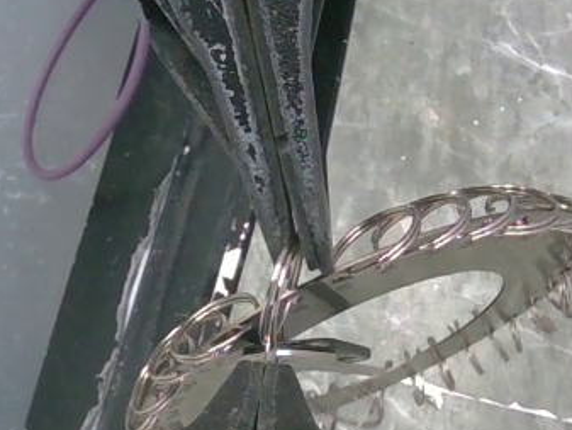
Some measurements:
Q: Let me know the depth of point <190, 223>. Measure in millimetres.
A: About 467 millimeters from the camera.
Q: Point <450, 9> — depth, in millimetres?
A: Somewhere near 450 millimeters.
Q: how far away is point <348, 14> from the camera in this shot
Measure in millimetres.
A: Depth: 181 millimeters.
